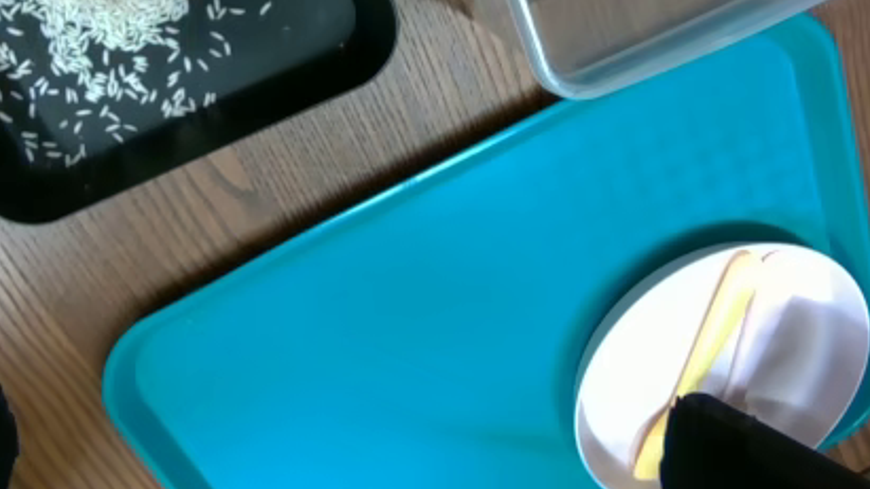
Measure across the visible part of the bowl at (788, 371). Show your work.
Physical size ~ 18.5 cm
Opposite edges: (574, 425), (864, 305)
Size in the image = sqrt((864 - 574)**2 + (425 - 305)**2) = 314 px
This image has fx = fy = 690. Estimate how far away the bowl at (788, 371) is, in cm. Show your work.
Depth = focal length * physical size / size in the image = 690 * 18.5 / 314 = 40.7 cm
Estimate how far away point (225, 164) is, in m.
0.329
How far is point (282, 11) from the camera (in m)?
0.305
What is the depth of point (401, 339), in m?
0.377
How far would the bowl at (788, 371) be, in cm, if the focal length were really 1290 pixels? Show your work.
Depth = focal length * physical size / size in the image = 1290 * 18.5 / 314 = 76.0 cm
